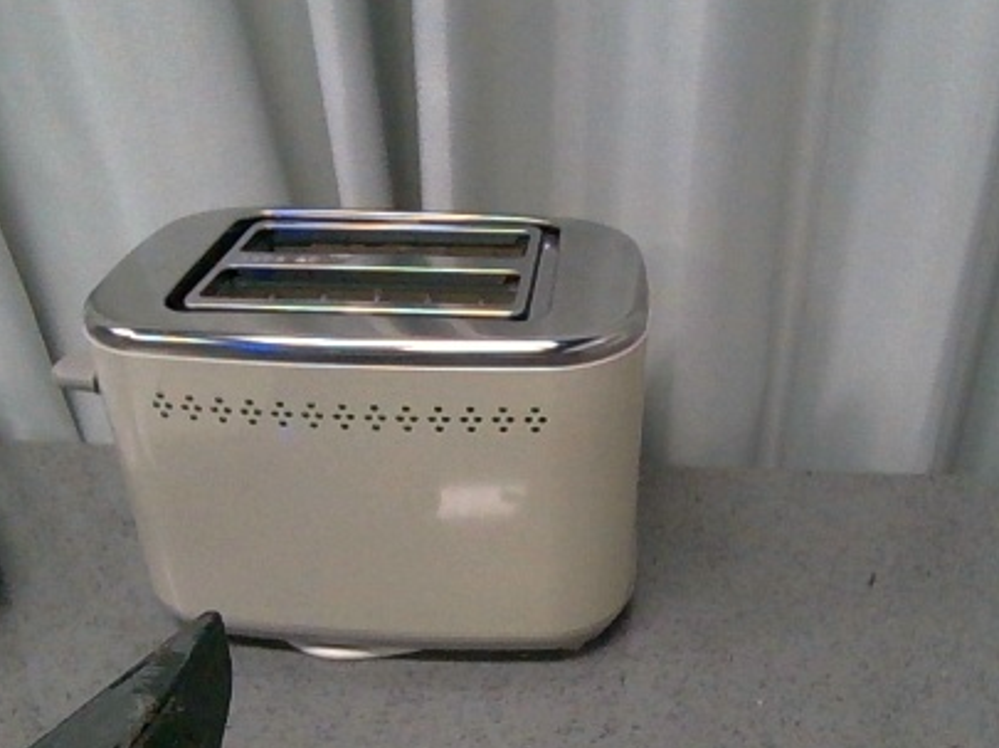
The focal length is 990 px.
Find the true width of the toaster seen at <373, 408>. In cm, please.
23.5
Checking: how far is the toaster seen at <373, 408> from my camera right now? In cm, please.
41.1
